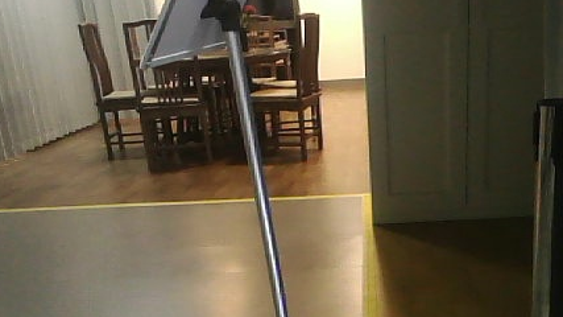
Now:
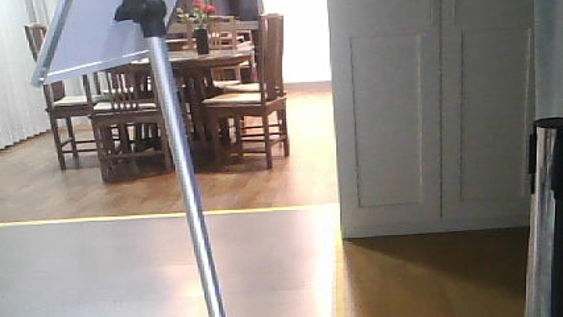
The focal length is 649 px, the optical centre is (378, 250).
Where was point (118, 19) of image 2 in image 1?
[203, 16]
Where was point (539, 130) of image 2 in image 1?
[542, 108]
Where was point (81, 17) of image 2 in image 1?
[179, 15]
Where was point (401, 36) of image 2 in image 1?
[431, 34]
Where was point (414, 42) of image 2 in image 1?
[443, 40]
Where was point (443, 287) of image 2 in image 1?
[466, 267]
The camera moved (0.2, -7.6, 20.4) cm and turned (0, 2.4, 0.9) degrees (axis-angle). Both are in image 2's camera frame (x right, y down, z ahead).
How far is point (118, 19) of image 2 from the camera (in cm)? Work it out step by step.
In image 1: (203, 16)
Lens distortion: small
With the camera's turn undone = (203, 16) rotated by (0, -2.4, -0.9) degrees = (170, 16)
Shift in x = 170 - 118 = 52 px
Pixels from centre = 170 - 378 = -208 px
Depth = (focal length * move right - pixels from centre * move ahead) / shift = (649 * 0.2 - (-208) * 20.4) / 52 = (129.8 - (-4243.2)) / 52 = 4373 / 52 = 84.1 cm
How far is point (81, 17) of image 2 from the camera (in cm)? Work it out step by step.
In image 1: (179, 15)
Lens distortion: small
With the camera's turn undone = (179, 15) rotated by (0, -2.4, -0.9) degrees = (145, 15)
Shift in x = 145 - 81 = 64 px
Pixels from centre = 145 - 378 = -233 px
Depth = (focal length * move right - pixels from centre * move ahead) / shift = (649 * 0.2 - (-233) * 20.4) / 64 = (129.8 - (-4753.2)) / 64 = 4883 / 64 = 76.3 cm
